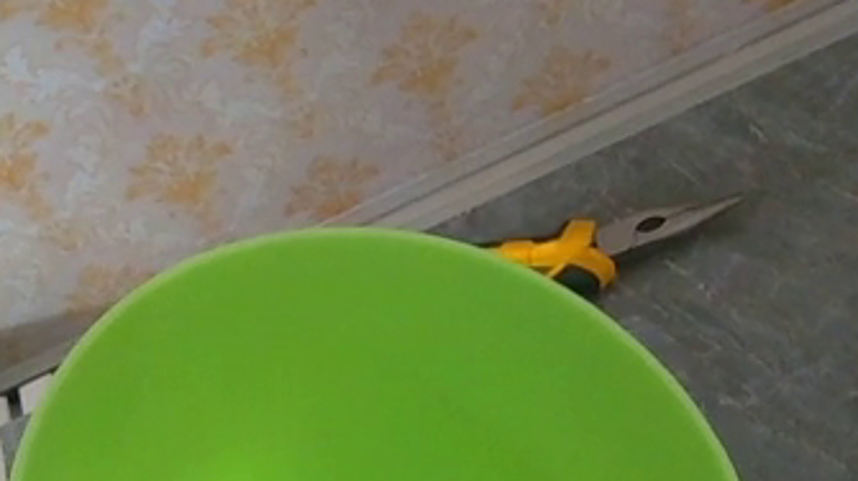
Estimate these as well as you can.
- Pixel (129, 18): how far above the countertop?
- 127 millimetres
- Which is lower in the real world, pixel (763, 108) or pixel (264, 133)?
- Pixel (763, 108)
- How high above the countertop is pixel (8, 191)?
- 70 millimetres
